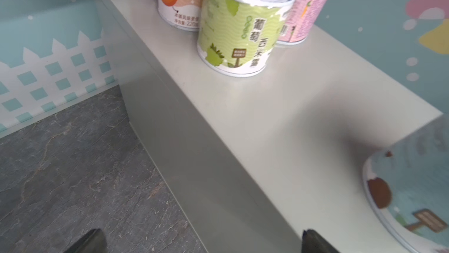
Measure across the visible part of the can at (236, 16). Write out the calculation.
Physical size ≈ 6.7 cm
Edges: (201, 12), (284, 22)
Size in the image = √((284 − 201)² + (22 − 12)²) = 84 px
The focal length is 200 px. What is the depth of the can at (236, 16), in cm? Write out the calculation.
Depth = focal length × physical size ÷ size in the image = 200 × 6.7 ÷ 84 = 16.0 cm
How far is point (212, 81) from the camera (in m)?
0.180
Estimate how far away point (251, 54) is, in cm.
17.1
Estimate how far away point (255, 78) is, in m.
0.189
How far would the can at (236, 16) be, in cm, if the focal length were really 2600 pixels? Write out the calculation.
Depth = focal length × physical size ÷ size in the image = 2600 × 6.7 ÷ 84 = 207.4 cm
